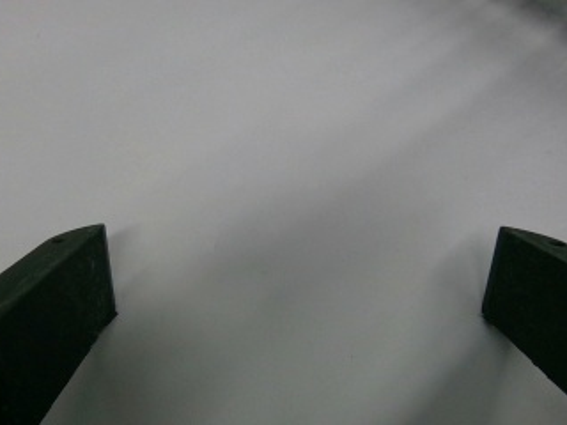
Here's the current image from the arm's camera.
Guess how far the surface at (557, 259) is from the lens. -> Looking through the camera, the surface at (557, 259) is about 8.5 centimetres away.
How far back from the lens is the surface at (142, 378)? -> The camera is separated from the surface at (142, 378) by 11.8 centimetres.
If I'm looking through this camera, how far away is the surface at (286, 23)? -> By my estimate, the surface at (286, 23) is 18.8 centimetres from the camera.
